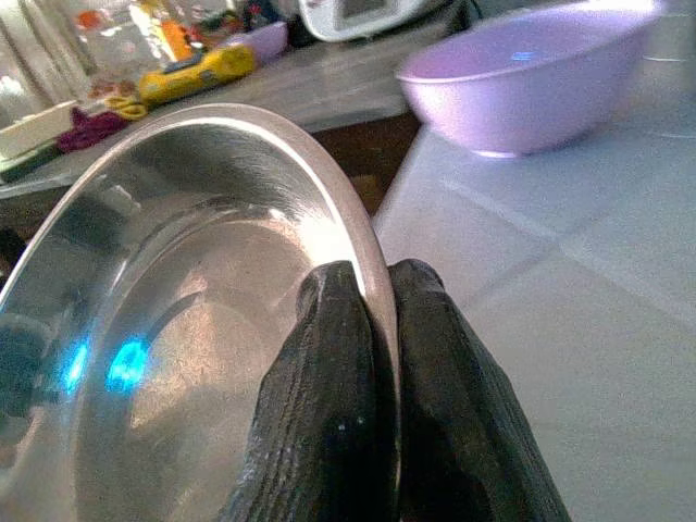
the steel plate at <174, 327> or the point at <218, 456> nearer to camera
Answer:
point at <218, 456>
Depth to the point at <181, 211>, please. [inches] Digits only.
Answer:
6.1
ok so the point at <272, 252> and the point at <73, 381>, which one is further away from the camera in this shot
Answer:
point at <73, 381>
depth of the point at <95, 340>
[inches] Digits only.
Answer:
6.5
Say the depth of the point at <438, 280>. [inches] Digits only.
Answer:
3.3
